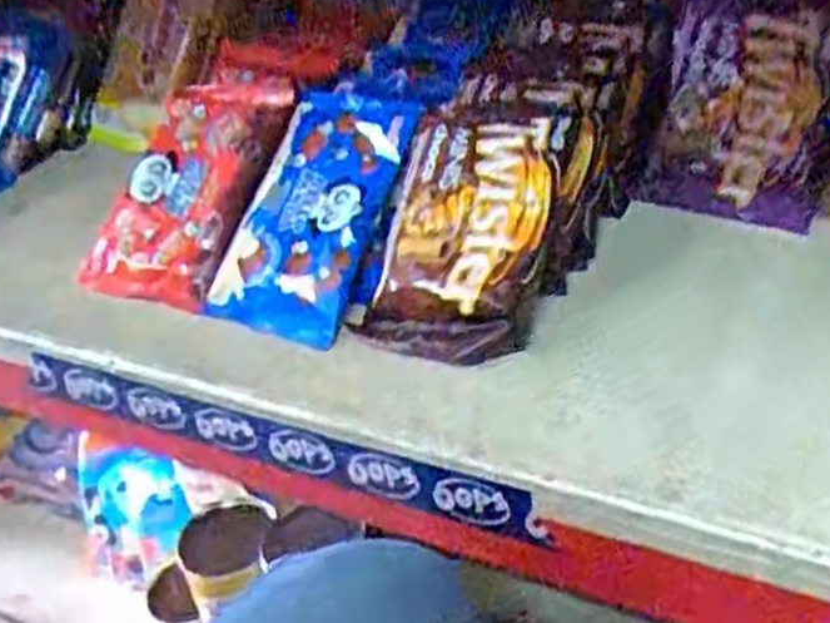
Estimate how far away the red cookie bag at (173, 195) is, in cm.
59.6
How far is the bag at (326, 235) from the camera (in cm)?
55.7
